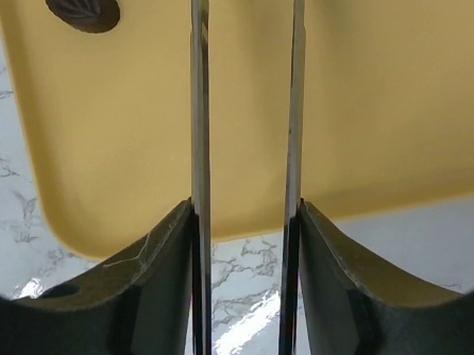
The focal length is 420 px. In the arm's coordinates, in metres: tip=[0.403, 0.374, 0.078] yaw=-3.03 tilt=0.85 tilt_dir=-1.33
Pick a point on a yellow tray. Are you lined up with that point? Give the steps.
Yellow tray: at (450, 7)
Spot straight below the gripper: (264, 194)
Gap right in the picture ≈ 0.087 m
Gap up in the picture ≈ 0.086 m
Picture right, in the arm's axes = (cos(yaw), sin(yaw)) = (cos(-3.03), sin(-3.03)) = (-0.994, -0.111)
Picture up, in the arm's axes = (-sin(yaw), cos(yaw)) = (0.111, -0.994)
Move = gap right × picture right + gap up × picture up = 0.087 × (-0.994, -0.111) + 0.086 × (0.111, -0.994) = (-0.077, -0.095) m
New position = tip + move = (0.403, 0.374) + (-0.077, -0.095) = (0.326, 0.279) m
Distance to move = √((-0.077)² + (-0.095)²) = 0.122 m
Lined up (within 0.02 m)? 0.122 ≥ 0.02, so no
